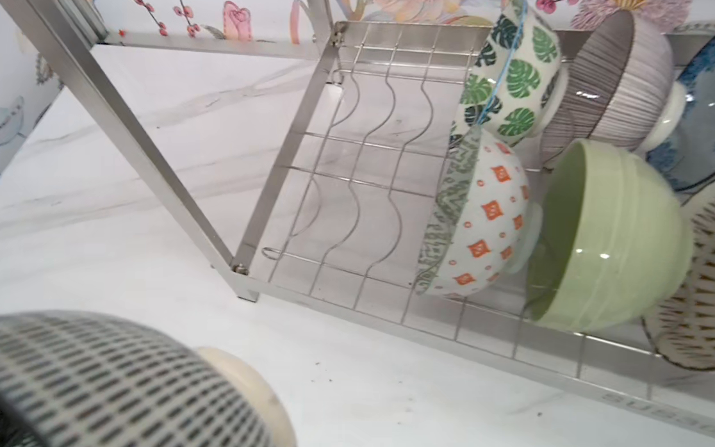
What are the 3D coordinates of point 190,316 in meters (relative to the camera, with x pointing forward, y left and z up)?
(0.395, 0.163, -0.084)

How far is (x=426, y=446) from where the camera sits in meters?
0.33

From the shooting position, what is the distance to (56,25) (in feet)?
0.54

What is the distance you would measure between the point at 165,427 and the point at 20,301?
1.654 feet

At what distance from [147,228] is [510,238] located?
14.60 inches

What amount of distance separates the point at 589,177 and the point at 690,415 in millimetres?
138

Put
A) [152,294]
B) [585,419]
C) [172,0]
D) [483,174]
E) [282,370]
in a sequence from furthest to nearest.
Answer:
1. [172,0]
2. [152,294]
3. [282,370]
4. [585,419]
5. [483,174]

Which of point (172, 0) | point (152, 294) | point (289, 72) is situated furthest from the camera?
point (172, 0)

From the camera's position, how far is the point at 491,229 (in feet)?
0.87

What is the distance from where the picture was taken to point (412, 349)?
36.0 cm

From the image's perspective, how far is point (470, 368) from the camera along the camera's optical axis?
1.145 ft

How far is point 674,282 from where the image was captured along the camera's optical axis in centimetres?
26.3

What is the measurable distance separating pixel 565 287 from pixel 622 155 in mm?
77

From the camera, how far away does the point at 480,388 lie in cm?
34.1

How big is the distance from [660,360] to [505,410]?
113 mm

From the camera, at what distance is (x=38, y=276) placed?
436 mm

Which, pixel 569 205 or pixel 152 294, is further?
pixel 152 294

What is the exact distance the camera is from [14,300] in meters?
0.43

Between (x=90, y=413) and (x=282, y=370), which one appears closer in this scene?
(x=90, y=413)

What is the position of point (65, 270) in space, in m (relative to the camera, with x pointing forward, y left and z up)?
(0.436, 0.328, -0.050)

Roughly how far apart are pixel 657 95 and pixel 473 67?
0.17m

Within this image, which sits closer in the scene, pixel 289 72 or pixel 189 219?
pixel 189 219

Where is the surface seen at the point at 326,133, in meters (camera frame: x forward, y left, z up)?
(0.480, 0.038, 0.094)
